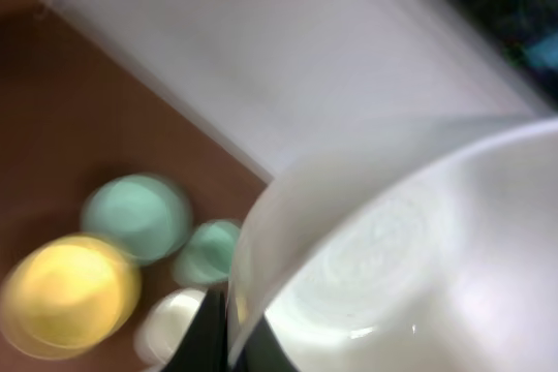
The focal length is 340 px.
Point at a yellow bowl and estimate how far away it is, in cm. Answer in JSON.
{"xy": [69, 295], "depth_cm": 40.0}
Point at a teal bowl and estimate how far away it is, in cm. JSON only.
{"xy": [135, 212], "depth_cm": 49.4}
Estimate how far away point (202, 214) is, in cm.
57.1
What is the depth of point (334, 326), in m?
0.130
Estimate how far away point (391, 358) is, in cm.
12.9
